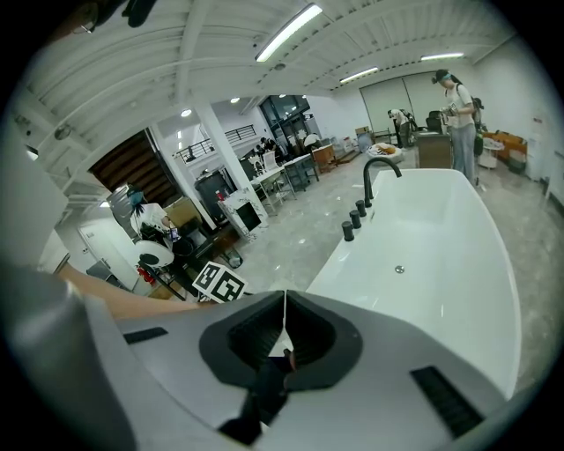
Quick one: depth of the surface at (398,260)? Maybe 0.77 m.
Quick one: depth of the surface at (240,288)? Maybe 0.24 m.
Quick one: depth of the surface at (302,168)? Maybe 3.39 m.
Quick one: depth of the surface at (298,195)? Maybe 3.17 m.
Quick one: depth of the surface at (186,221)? Maybe 1.89 m.
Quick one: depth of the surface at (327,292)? Maybe 0.44 m.
